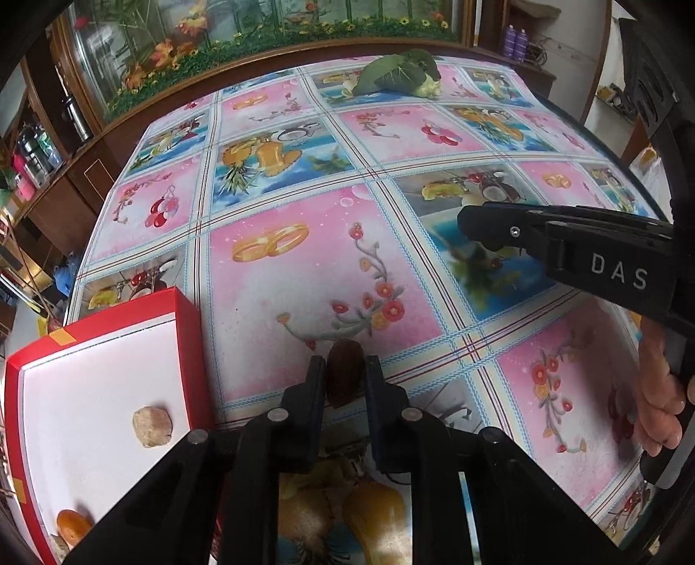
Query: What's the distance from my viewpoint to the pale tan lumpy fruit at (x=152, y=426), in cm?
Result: 9.7
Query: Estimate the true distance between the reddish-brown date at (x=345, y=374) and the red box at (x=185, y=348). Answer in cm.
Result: 7.9
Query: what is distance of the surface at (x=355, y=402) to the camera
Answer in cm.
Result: 12.1
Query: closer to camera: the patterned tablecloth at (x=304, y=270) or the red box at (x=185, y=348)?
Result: red box
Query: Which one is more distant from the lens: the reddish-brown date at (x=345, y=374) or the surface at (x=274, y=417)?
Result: reddish-brown date at (x=345, y=374)
